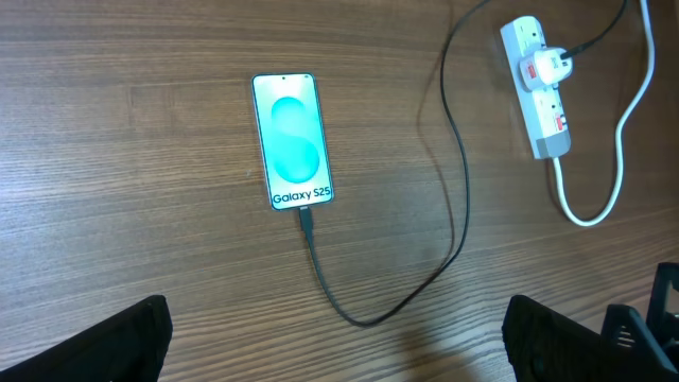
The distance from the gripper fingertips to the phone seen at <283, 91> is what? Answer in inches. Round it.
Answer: I estimate 13 in.
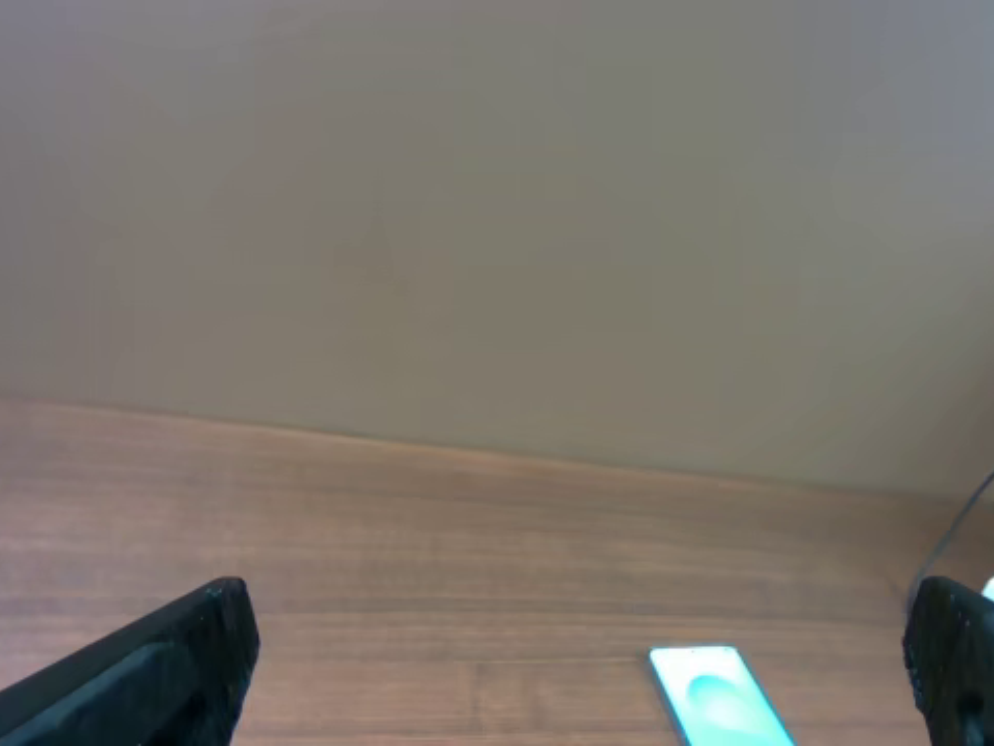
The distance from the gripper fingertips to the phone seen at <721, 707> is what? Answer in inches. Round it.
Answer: I estimate 15 in.
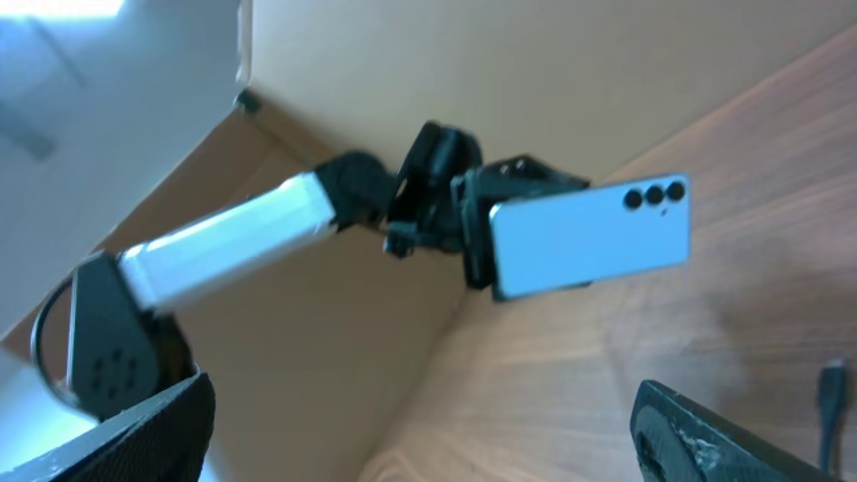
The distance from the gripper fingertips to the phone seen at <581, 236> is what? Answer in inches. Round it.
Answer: I estimate 9 in.
